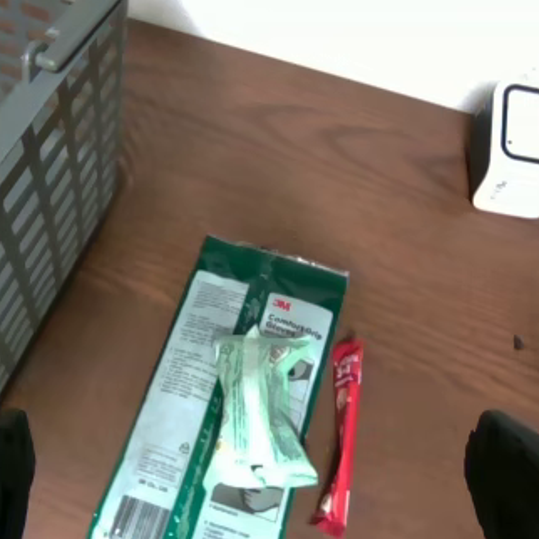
In the frame, the slim red sachet near (x=330, y=518) relative to the green plastic glove pack near (x=196, y=496) is on the right.
Horizontally, the gripper falls on this side of the pale green pouch near (x=260, y=456) in the photo: left
